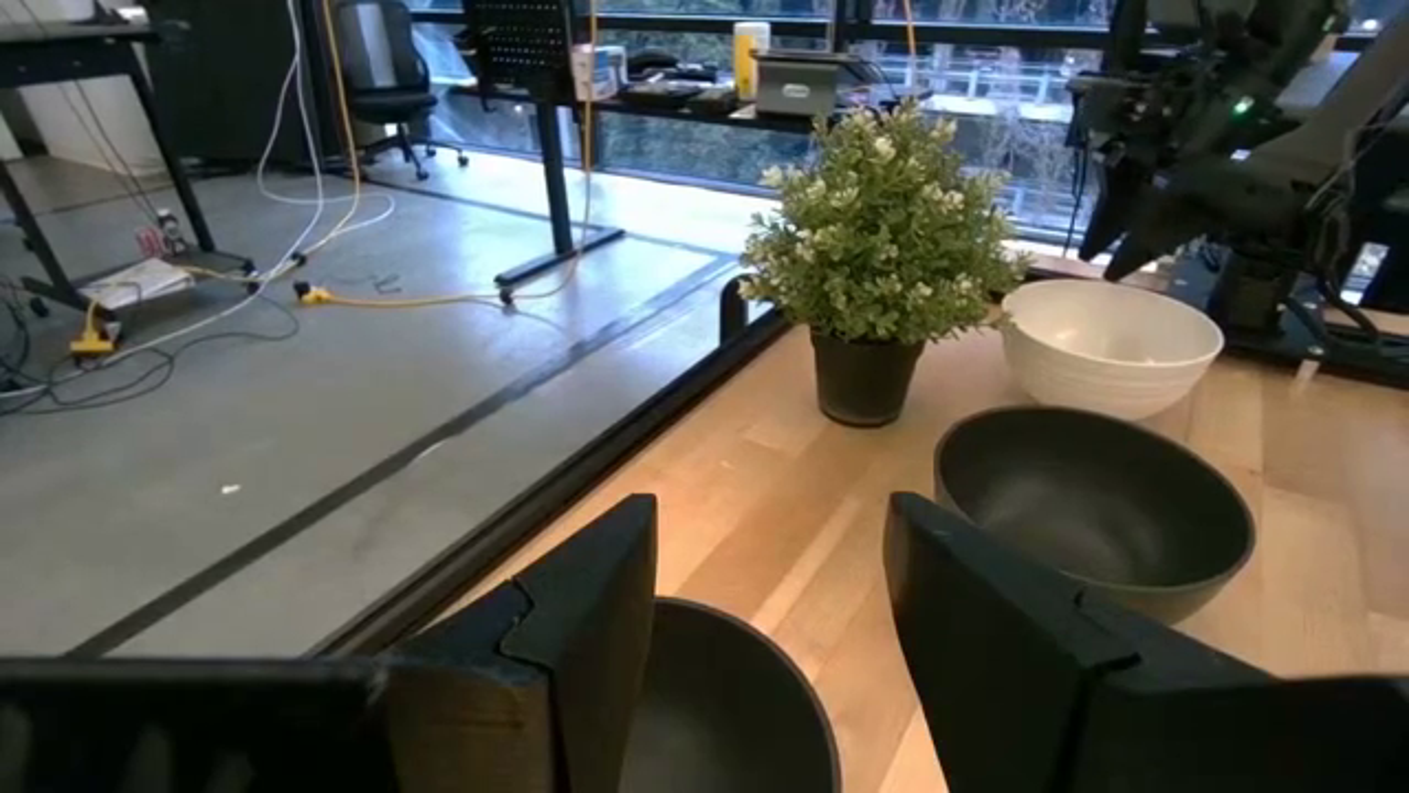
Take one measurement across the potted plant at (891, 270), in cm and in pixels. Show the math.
Physical size ≈ 15.3 cm
Edge pixels: (794, 168), (952, 333)
Size in the image = sqrt((952 - 794)^2 + (333 - 168)^2) = 228 px
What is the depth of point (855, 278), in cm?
45.1
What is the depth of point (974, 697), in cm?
7.7
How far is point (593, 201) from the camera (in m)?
3.805
